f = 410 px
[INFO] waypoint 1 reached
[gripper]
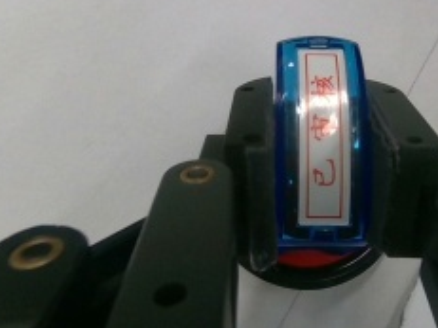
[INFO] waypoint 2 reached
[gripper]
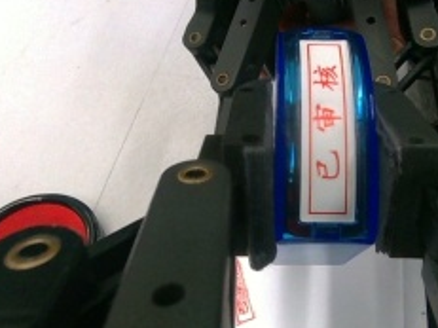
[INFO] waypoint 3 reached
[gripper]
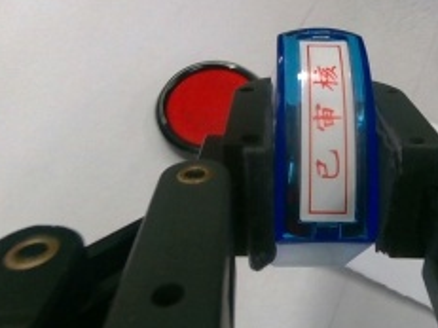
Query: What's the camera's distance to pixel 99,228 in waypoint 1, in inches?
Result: 5.9 inches
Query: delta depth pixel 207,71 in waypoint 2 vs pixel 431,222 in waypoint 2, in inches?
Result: 3.5 inches
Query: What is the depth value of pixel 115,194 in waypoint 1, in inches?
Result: 6.1 inches
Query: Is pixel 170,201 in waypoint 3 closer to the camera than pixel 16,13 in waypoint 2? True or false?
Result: true
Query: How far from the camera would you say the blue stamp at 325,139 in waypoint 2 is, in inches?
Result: 3.8 inches
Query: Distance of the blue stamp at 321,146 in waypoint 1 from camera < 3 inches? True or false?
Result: false
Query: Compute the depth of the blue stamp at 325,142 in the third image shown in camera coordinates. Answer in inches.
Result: 3.7 inches
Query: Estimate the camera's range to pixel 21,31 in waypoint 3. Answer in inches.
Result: 12.2 inches
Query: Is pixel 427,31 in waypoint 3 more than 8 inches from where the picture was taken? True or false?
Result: true
